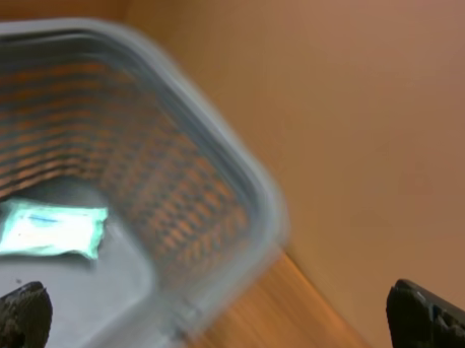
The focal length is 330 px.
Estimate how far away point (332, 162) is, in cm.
53.4
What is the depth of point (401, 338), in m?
0.086
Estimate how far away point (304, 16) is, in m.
0.475
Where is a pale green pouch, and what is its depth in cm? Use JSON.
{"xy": [45, 229], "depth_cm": 43.3}
